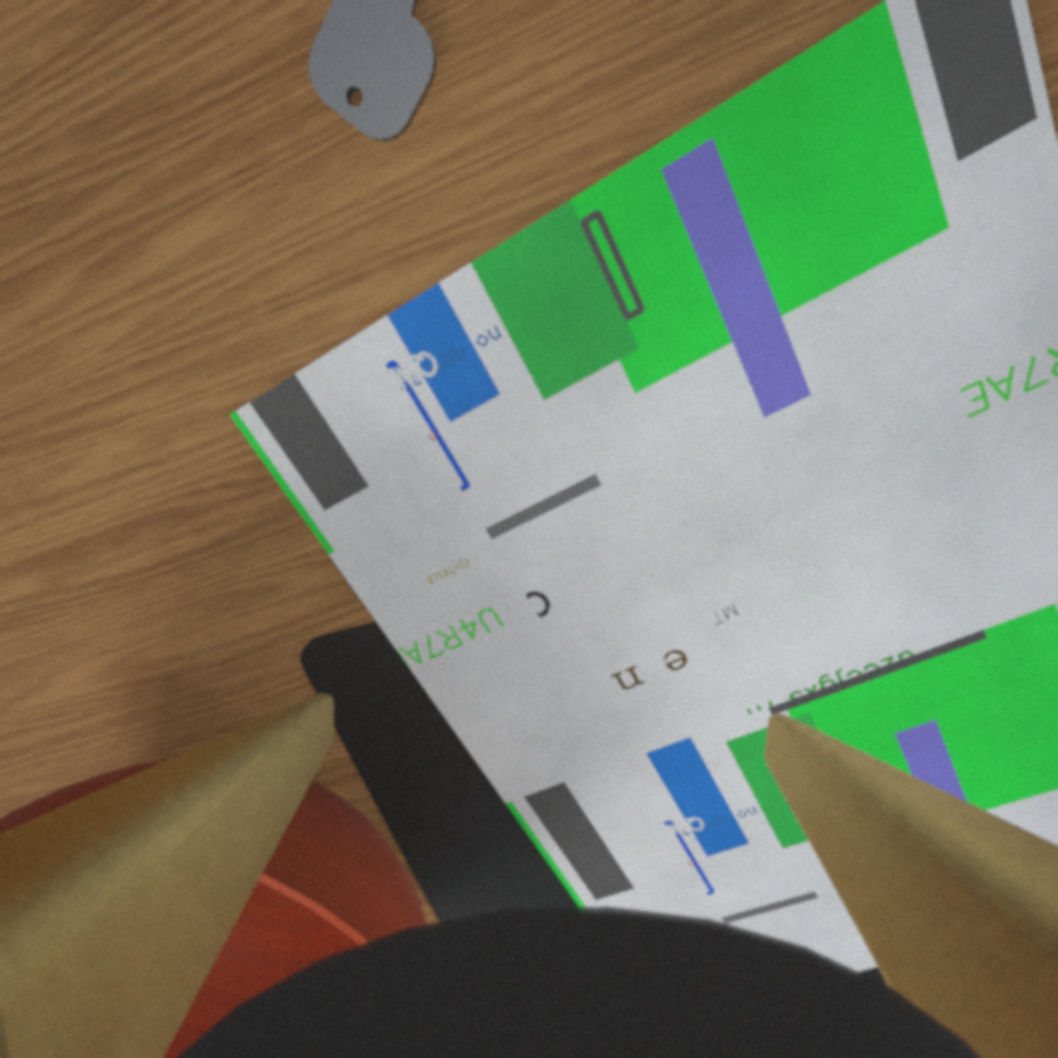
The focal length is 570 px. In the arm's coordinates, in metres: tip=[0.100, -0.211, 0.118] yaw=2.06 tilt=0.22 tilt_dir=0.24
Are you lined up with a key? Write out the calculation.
Key: at (373, 65)
Going straight down, the gripper lands at: (556, 616)
Error right in the picture ~ -0.050 m
Error up in the picture ~ 0.141 m
Picture right, in the arm's axes = (cos(yaw), sin(yaw)) = (cos(2.06), sin(2.06)) = (-0.470, 0.883)
Picture up, in the arm's axes = (-sin(yaw), cos(yaw)) = (-0.883, -0.470)
Move = error right * picture right + error up * picture up = -0.050 * (-0.470, 0.883) + 0.141 * (-0.883, -0.470) = (-0.101, -0.110) m
Goal = tip + move = (0.100, -0.211) + (-0.101, -0.110) = (-0.001, -0.321) m
Distance to move = sqrt((-0.101)**2 + (-0.110)**2) = 0.149 m
Lined up (within 0.02 m)? 0.149 >= 0.02, so no
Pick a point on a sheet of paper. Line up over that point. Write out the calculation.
Sheet of paper: at (732, 473)
Going straight down, the gripper lands at: (556, 616)
Error right in the picture ~ 0.046 m
Error up in the picture ~ 0.049 m
Picture right, in the arm's axes = (cos(yaw), sin(yaw)) = (cos(2.06), sin(2.06)) = (-0.470, 0.883)
Picture up, in the arm's axes = (-sin(yaw), cos(yaw)) = (-0.883, -0.470)
Move = error right * picture right + error up * picture up = 0.046 * (-0.470, 0.883) + 0.049 * (-0.883, -0.470) = (-0.065, 0.018) m
Goal = tip + move = (0.100, -0.211) + (-0.065, 0.018) = (0.035, -0.193) m
Distance to move = sqrt((-0.065)**2 + 0.018**2) = 0.067 m
Lined up to begin with (within 0.02 m)? 0.067 >= 0.02, so no
